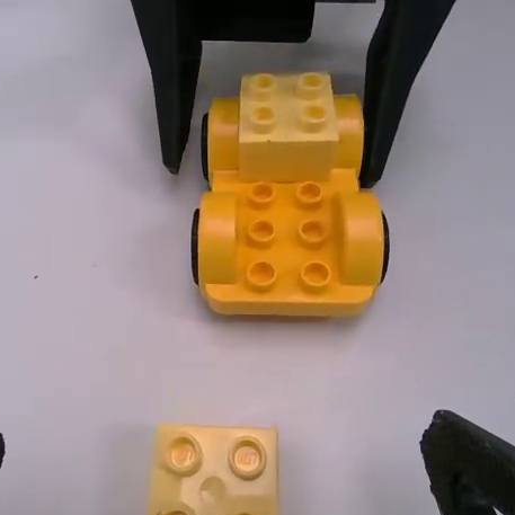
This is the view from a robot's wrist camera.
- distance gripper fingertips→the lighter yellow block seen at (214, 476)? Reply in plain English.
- Straight-line range from the fingertips to the lighter yellow block seen at (214, 476): 0.7 inches.
